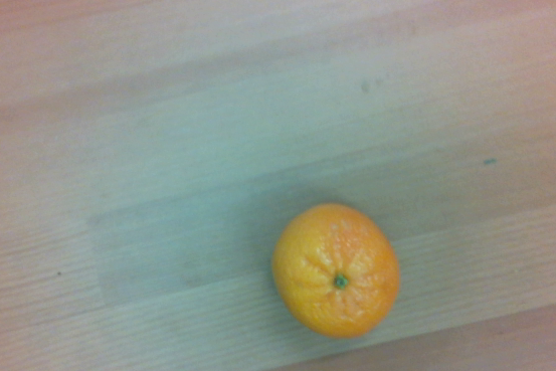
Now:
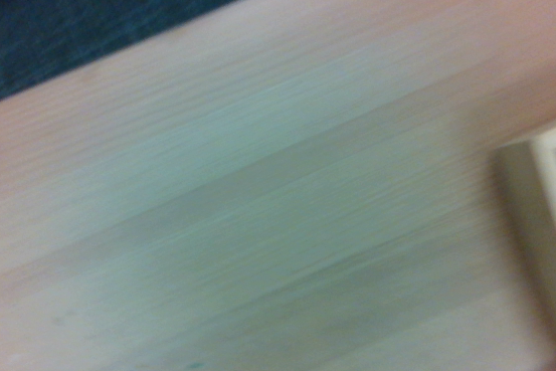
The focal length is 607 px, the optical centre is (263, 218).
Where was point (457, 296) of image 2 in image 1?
out of view
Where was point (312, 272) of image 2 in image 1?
out of view
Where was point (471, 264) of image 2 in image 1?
out of view
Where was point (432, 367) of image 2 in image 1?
out of view
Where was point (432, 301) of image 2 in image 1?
out of view
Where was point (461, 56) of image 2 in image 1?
out of view
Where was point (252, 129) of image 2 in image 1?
out of view
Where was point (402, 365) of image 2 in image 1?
out of view
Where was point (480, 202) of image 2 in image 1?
out of view
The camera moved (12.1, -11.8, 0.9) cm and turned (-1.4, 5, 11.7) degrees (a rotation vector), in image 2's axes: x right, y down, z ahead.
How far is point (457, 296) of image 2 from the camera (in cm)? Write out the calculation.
Same point in image 1: out of view, so can't triangulate
Depth ~ 26.4 cm
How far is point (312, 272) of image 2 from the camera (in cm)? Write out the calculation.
Same point in image 1: out of view, so can't triangulate
Depth ~ 25.7 cm
